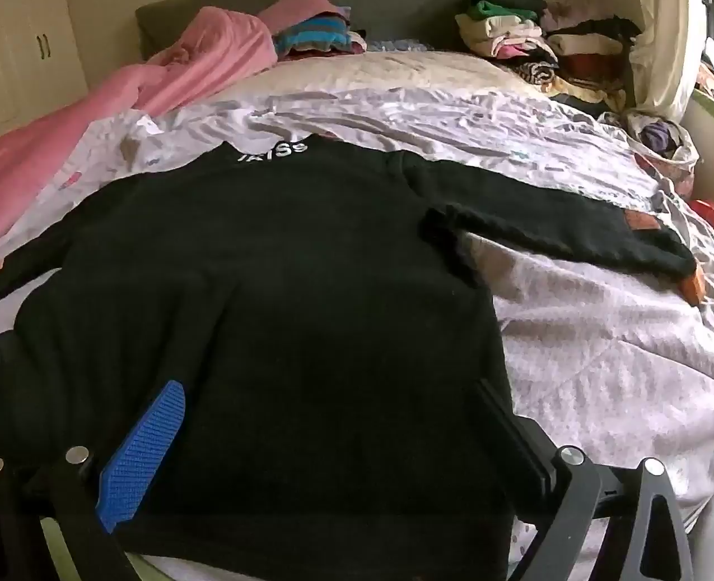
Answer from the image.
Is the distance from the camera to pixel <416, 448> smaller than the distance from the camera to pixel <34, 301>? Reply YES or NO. YES
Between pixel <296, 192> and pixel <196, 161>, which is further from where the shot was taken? pixel <196, 161>
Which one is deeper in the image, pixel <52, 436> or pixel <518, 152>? pixel <518, 152>
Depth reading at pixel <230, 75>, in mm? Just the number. 1035
